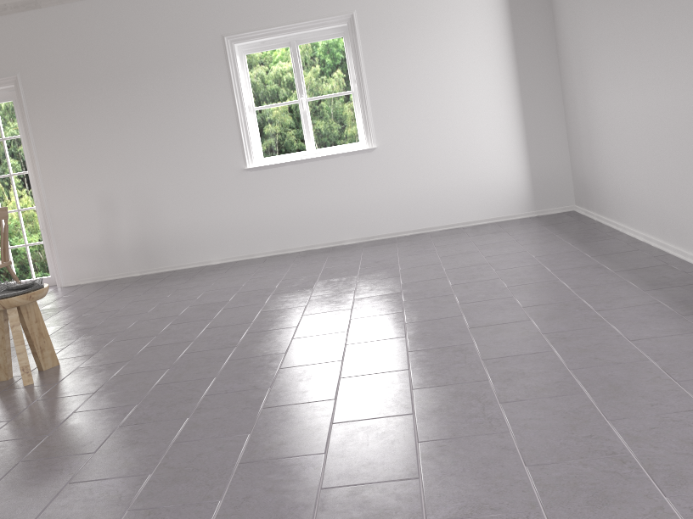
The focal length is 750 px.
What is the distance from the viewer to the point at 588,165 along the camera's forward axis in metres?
6.25

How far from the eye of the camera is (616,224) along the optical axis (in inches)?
224

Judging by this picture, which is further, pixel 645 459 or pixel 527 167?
pixel 527 167

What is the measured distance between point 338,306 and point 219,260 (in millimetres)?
2841

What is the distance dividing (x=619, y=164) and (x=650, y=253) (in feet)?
3.14

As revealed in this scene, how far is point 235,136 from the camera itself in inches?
275

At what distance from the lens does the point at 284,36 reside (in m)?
6.94

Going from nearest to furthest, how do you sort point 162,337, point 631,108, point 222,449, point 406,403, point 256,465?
point 256,465, point 222,449, point 406,403, point 162,337, point 631,108

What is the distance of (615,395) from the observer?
8.67 feet

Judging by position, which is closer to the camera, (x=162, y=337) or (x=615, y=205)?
(x=162, y=337)

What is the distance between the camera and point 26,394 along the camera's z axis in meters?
3.76

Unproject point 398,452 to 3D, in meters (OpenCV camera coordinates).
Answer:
(0.17, 0.62, 2.45)

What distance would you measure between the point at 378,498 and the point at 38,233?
20.5 feet

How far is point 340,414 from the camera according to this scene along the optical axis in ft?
9.37

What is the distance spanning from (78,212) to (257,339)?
381cm

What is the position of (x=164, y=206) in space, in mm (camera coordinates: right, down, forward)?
(-1744, -508, 7127)

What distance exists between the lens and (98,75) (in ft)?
22.8

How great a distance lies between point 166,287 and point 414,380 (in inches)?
146

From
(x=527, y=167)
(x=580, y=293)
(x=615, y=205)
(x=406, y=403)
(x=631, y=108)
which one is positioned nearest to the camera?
(x=406, y=403)

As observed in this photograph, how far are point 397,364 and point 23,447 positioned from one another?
1.59m

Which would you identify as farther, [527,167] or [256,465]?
[527,167]

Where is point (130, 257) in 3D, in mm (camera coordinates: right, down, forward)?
(-2100, -20, 7232)

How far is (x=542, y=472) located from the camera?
2.18m
